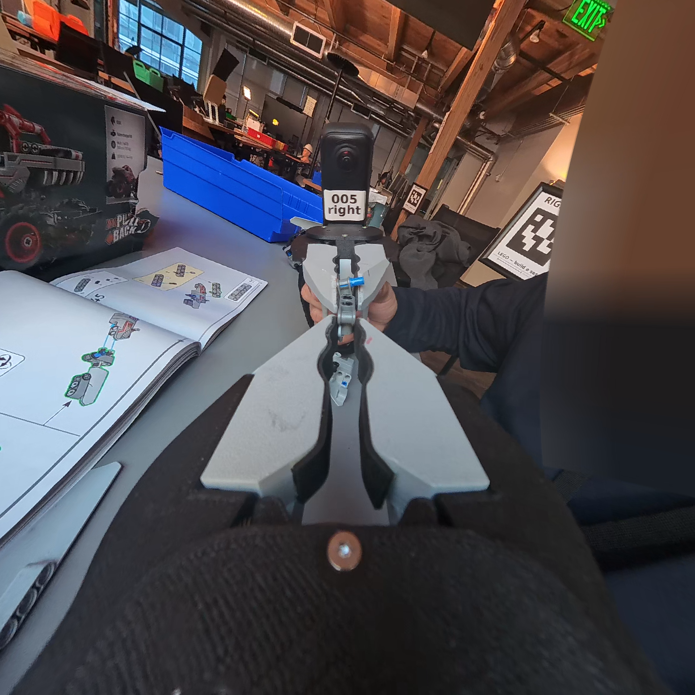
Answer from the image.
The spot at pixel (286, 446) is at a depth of 7.2 centimeters.
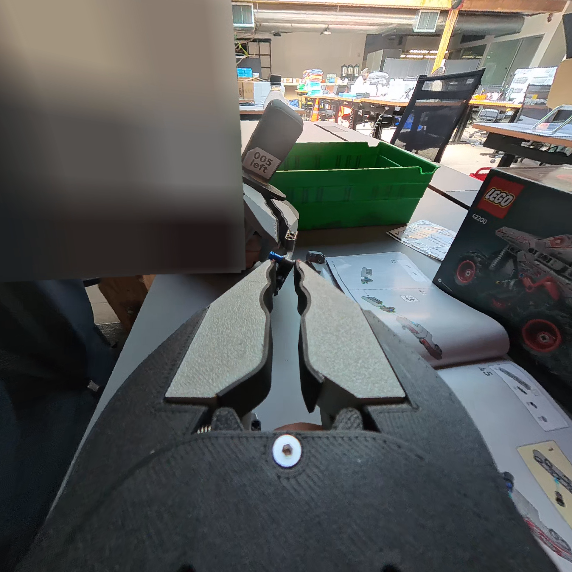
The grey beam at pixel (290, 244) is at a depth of 19.8 centimeters.
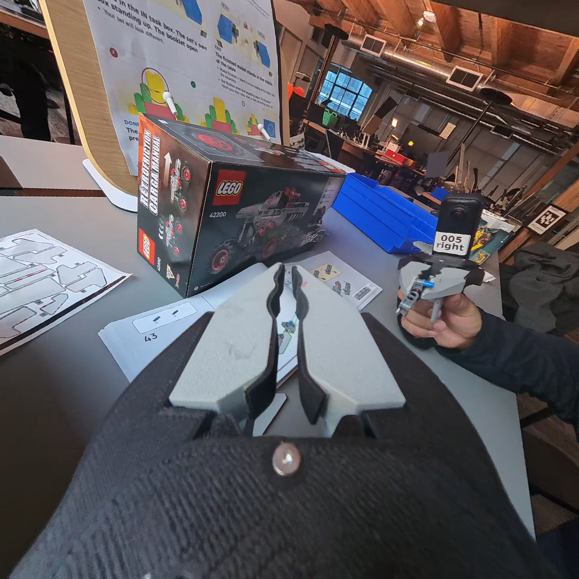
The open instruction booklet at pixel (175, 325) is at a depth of 22.3 centimeters.
